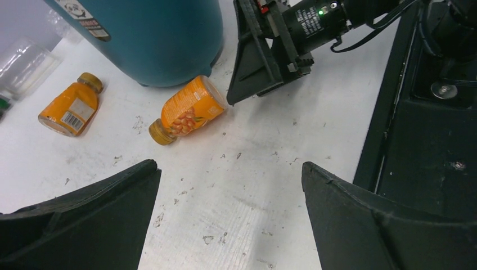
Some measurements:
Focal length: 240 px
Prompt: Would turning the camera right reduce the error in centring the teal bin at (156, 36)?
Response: no

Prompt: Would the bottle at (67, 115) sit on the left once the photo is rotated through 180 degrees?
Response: no

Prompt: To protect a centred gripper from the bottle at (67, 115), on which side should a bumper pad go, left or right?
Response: left

